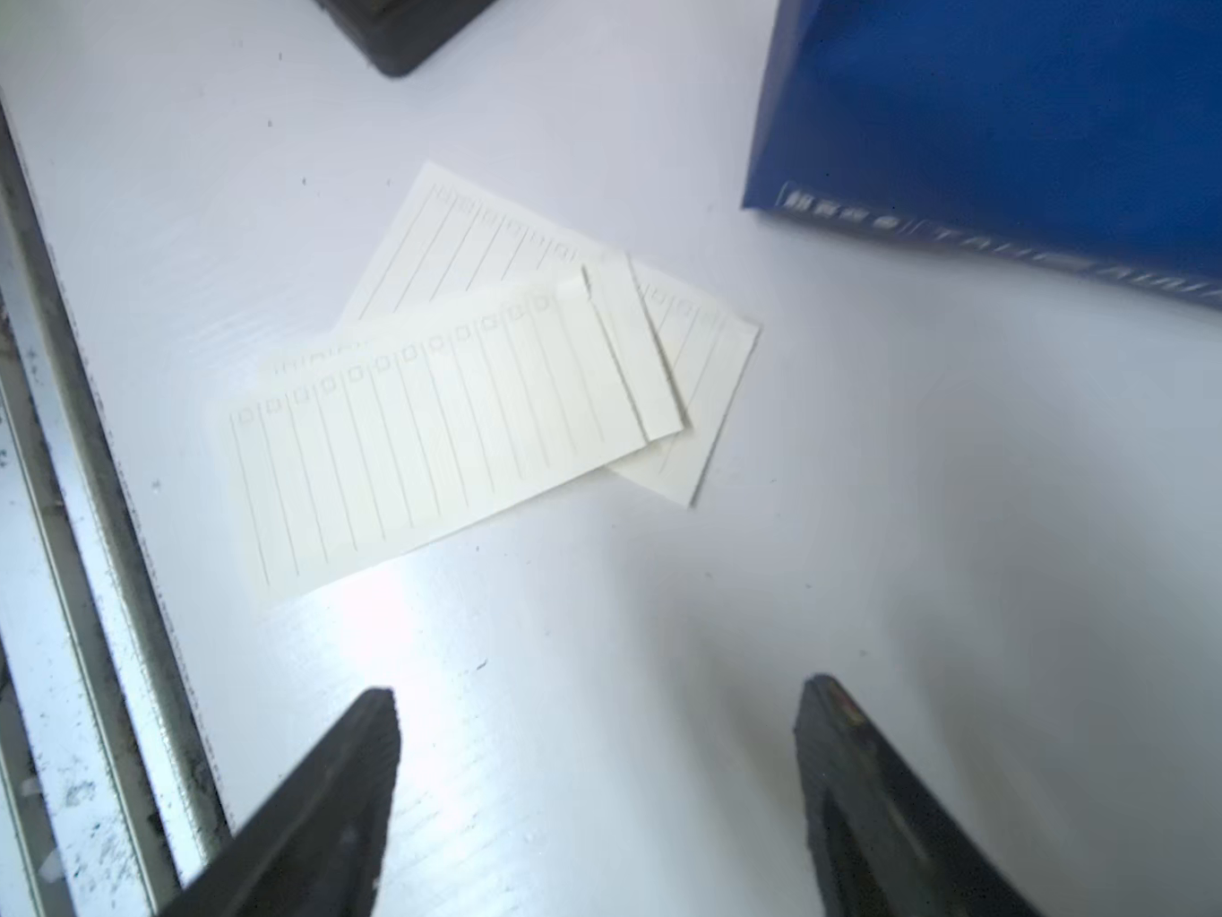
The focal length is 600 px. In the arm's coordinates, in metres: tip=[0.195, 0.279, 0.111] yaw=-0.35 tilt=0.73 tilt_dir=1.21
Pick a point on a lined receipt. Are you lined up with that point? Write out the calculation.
Lined receipt: at (432, 419)
Where the gripper would land if it went straight down: (585, 639)
Error right in the image ≈ -0.054 m
Error up in the image ≈ 0.066 m
Image right, in the arm's axes = (cos(yaw), sin(yaw)) = (cos(-0.35), sin(-0.35)) = (0.939, -0.343)
Image up, in the arm's axes = (-sin(yaw), cos(yaw)) = (0.343, 0.939)
Move = error right · image right + error up · image up = -0.054 · (0.939, -0.343) + 0.066 · (0.343, 0.939) = (-0.028, 0.080) m
Target = tip + move = (0.195, 0.279) + (-0.028, 0.080) = (0.167, 0.359) m
Distance to move = √((-0.028)² + 0.080²) = 0.085 m
Lined up (within 0.02 m)? 0.085 ≥ 0.02, so no
